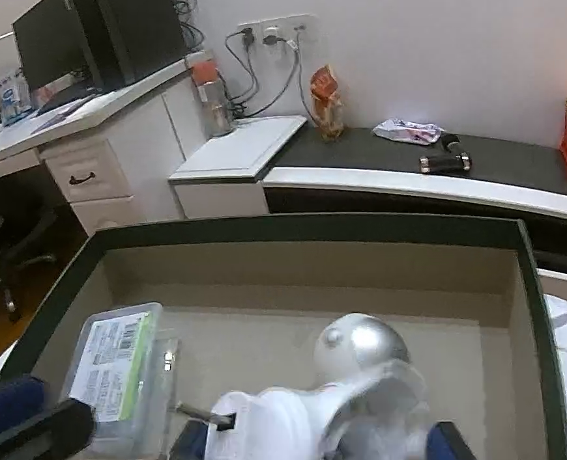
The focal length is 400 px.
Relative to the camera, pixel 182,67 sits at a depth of 46.2 inches.
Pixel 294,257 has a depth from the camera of 9.5 inches.
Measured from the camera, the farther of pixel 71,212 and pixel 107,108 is pixel 71,212.
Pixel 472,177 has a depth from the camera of 35.5 inches.
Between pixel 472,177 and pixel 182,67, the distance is 35.3 inches.
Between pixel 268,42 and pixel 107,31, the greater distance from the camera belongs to pixel 268,42.
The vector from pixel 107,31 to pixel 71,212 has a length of 60.7 inches.
